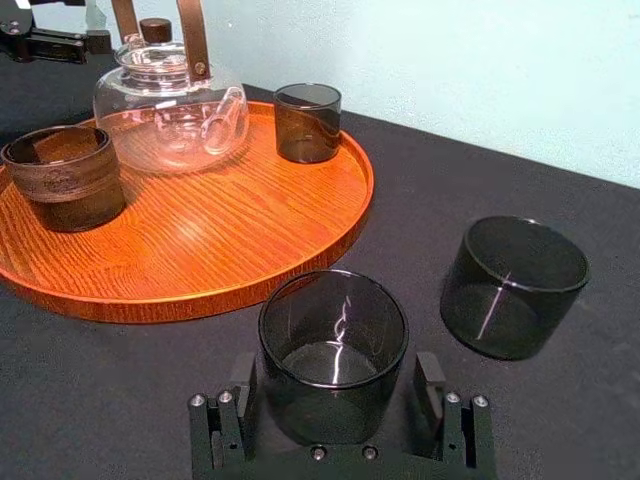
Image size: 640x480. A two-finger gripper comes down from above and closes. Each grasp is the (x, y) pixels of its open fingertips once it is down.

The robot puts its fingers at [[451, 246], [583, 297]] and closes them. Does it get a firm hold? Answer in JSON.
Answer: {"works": true}

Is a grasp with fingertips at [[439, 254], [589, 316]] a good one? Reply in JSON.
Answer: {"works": true}

